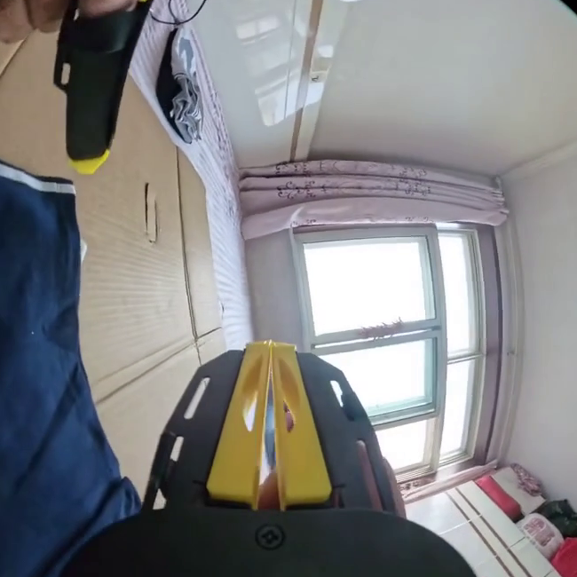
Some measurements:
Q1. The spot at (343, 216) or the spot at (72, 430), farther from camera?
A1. the spot at (343, 216)

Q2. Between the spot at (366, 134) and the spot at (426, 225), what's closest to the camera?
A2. the spot at (366, 134)

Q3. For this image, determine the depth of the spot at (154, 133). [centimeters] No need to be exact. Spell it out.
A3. sixty centimetres

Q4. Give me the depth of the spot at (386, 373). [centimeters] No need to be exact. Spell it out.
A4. three hundred thirty-one centimetres

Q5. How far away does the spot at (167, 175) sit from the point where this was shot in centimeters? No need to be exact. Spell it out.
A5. sixty-nine centimetres

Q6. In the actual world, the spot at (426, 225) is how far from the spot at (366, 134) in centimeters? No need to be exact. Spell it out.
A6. one hundred sixty-six centimetres

